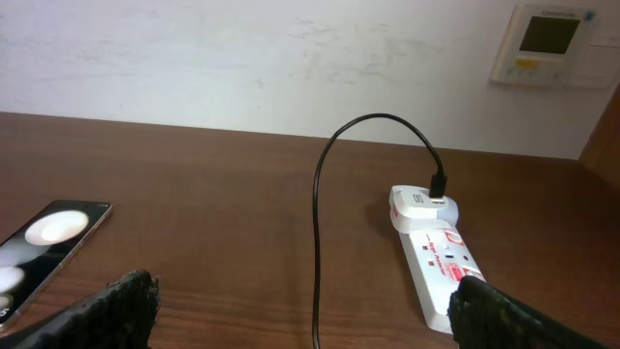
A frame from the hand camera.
Input: What's the sideways correction so the jaws line up with the phone near column 44, row 242? (in m)
Output: Something like 0.271 m to the left.
Input: Distance from the jaw tips to the phone near column 44, row 242 along the approach axis? (in m)
Output: Something like 0.187 m.
